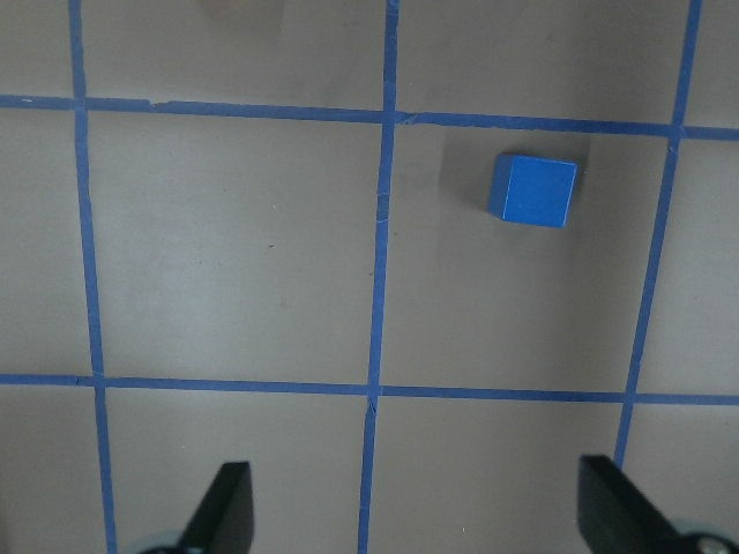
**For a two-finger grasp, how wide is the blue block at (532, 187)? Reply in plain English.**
About 6.1 cm across.

